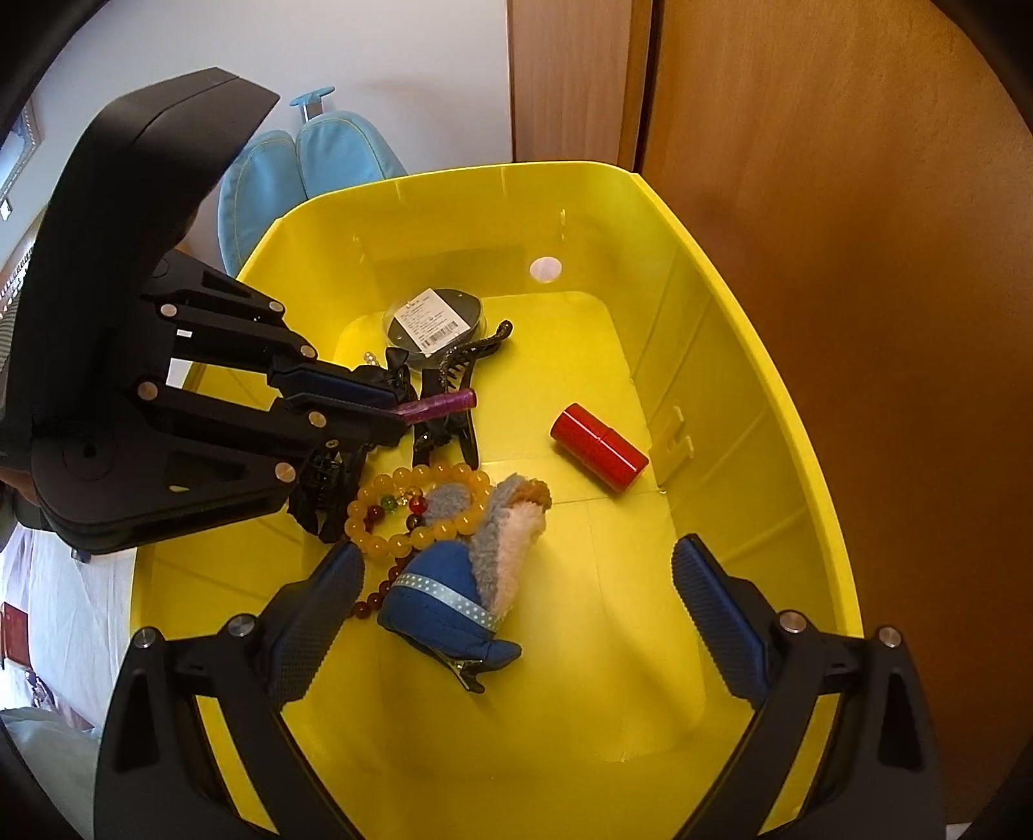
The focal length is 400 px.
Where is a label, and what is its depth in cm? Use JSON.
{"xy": [428, 319], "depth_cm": 26.5}
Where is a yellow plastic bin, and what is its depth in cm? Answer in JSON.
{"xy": [607, 730], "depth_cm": 15.5}
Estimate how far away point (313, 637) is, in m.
0.075
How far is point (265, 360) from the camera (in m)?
0.132
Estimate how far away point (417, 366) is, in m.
0.253
